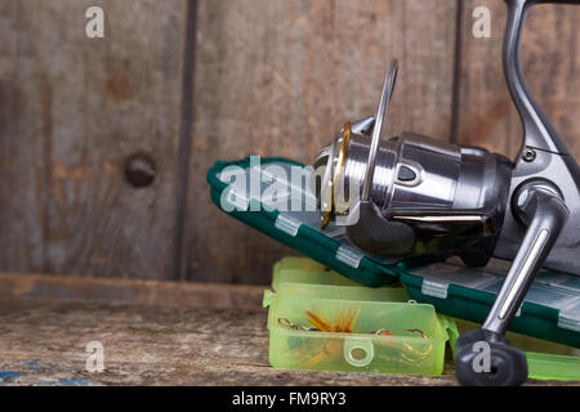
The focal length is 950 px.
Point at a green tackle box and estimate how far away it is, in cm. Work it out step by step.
Position in the image: (357, 322)
Endpoints: (264, 304), (453, 343)
Span in the image = √((453 - 264)² + (343 - 304)²) = 193 px
Real span ≈ 7.9 cm
Depth = focal length · real span / span in the image = 950 · 7.9 / 193 = 38.9 cm
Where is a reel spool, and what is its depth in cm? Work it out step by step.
Position in the image: (413, 192)
Endpoints: (317, 156), (500, 223)
Span in the image = √((500 - 317)² + (223 - 156)²) = 195 px
Real span ≈ 8.0 cm
Depth = focal length · real span / span in the image = 950 · 8.0 / 195 = 39.0 cm
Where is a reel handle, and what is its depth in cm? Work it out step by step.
Position in the image: (530, 250)
Endpoints: (498, 332), (551, 186)
Span in the image = √((551 - 498)² + (332 - 186)²) = 155 px
Real span ≈ 5.8 cm
Depth = focal length · real span / span in the image = 950 · 5.8 / 155 = 35.5 cm
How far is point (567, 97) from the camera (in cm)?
50.8
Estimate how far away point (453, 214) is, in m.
0.373
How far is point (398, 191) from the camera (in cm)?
38.6
